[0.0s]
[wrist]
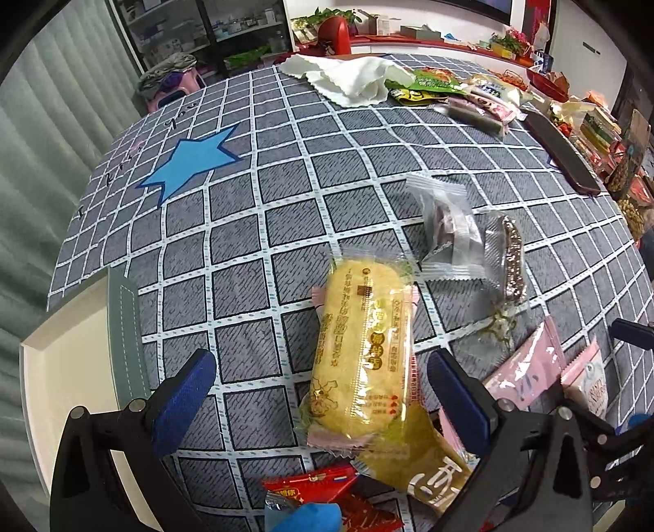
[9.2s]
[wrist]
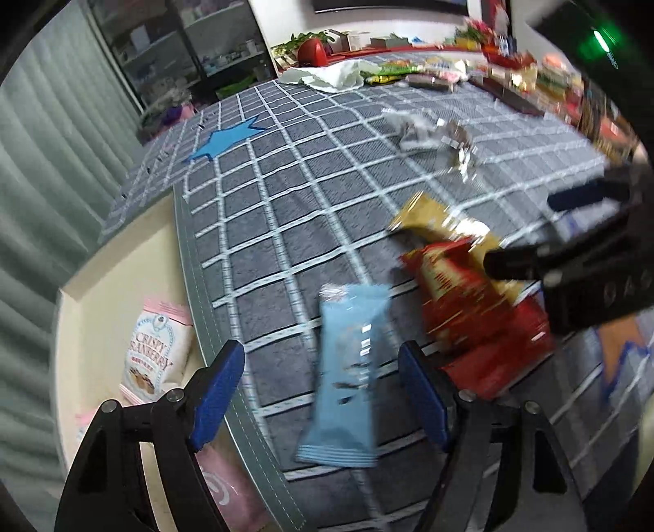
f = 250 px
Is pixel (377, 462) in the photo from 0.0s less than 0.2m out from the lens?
yes
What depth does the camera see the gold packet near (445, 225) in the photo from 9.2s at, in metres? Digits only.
0.135
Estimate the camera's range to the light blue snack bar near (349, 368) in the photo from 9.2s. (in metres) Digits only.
0.115
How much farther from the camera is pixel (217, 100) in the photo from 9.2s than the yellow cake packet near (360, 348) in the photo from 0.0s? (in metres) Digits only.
1.234
